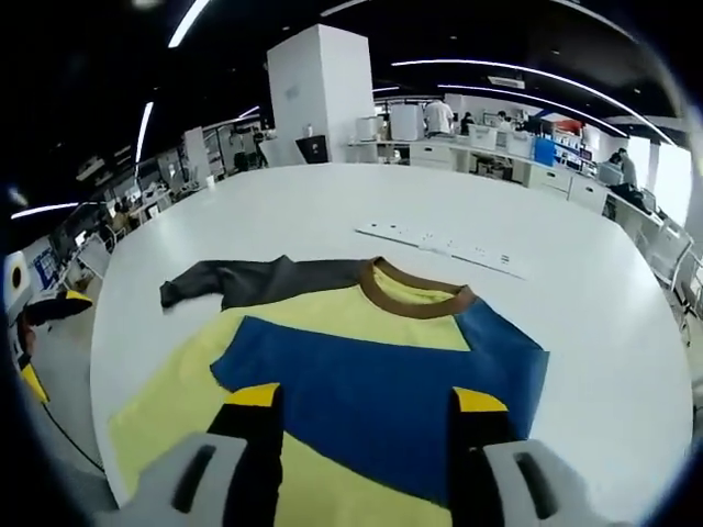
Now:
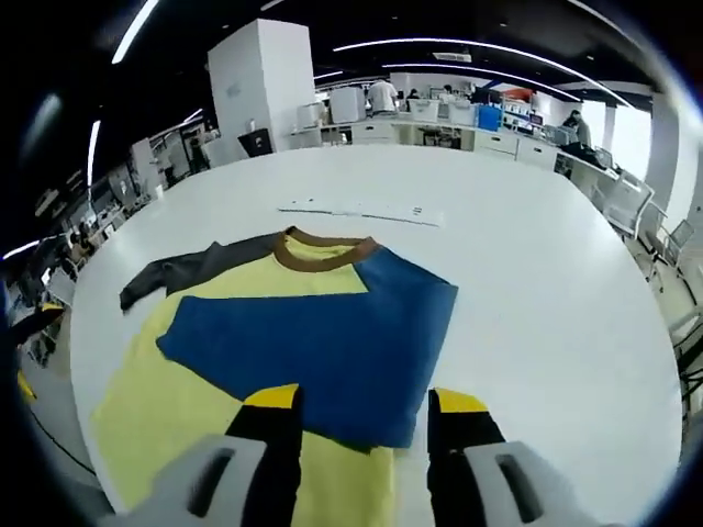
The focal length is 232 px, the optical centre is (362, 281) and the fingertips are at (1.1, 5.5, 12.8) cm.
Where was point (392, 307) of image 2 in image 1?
[495, 373]
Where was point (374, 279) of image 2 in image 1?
[475, 336]
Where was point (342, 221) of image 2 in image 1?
[427, 257]
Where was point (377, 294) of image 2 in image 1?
[479, 355]
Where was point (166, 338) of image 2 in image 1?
[221, 364]
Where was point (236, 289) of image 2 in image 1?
[315, 320]
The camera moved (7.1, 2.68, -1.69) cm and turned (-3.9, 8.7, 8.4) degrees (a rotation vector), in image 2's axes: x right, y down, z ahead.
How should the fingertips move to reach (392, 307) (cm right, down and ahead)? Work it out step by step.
Same point in image 1: (495, 373)
Lens distortion: too large to triangulate
Depth by eye ≈ 20.5 cm
Right of the camera = (x − centre x) × depth / focal length = (392 − 362) × 20.5 / 232 = 2.7 cm
Down from the camera = (y − centre y) × depth / focal length = (307 − 281) × 20.5 / 232 = 2.3 cm
From the fingertips = (right, down, depth) − fingertips = (2.7, 2.3, 20.5) − (1.1, 5.5, 12.8) = (1.6, -3.2, 7.7) cm
Between the fingers? no
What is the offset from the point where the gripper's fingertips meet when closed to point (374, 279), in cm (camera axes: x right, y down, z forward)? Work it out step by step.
Same point in image 1: (475, 336)
Lens distortion: too large to triangulate
Depth by eye ≈ 23.6 cm
Right of the camera = (x − centre x) × depth / focal length = (374 − 362) × 23.6 / 232 = 1.2 cm
Down from the camera = (y − centre y) × depth / focal length = (279 − 281) × 23.6 / 232 = -0.2 cm
From the fingertips = (right, down, depth) − fingertips = (1.2, -0.2, 23.6) − (1.1, 5.5, 12.8) = (0.1, -5.7, 10.8) cm
Between the fingers? no
